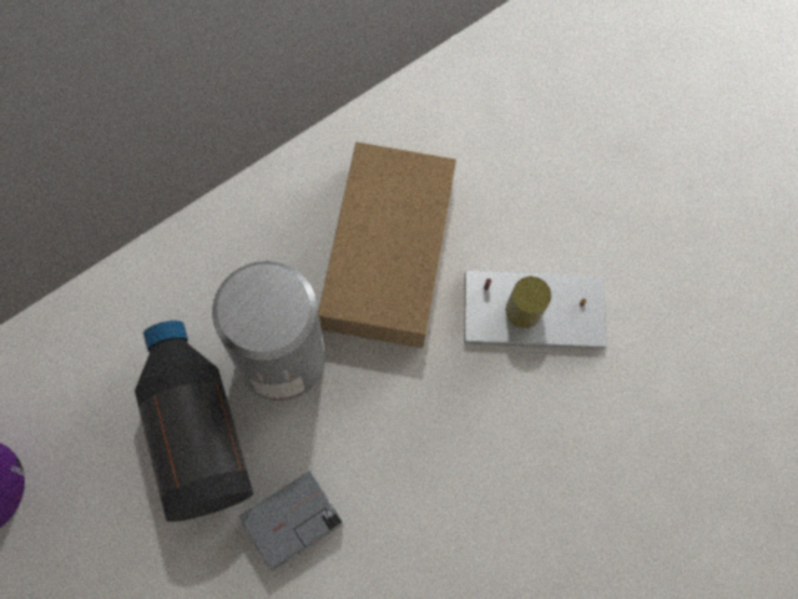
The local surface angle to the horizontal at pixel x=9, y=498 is 89 deg.
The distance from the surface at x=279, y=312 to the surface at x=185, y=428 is 10.9 cm.
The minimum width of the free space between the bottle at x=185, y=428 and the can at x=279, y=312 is 1.1 cm.
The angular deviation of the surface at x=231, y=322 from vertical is 90 deg.
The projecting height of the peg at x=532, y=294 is 3.7 cm.
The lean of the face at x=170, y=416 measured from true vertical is 77 deg.
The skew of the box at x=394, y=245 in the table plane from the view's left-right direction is 80 deg.
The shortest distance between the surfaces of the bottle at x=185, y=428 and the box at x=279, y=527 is 0.7 cm.
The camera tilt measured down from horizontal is 71 deg.
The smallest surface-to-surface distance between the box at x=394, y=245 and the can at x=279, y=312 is 0.3 cm.
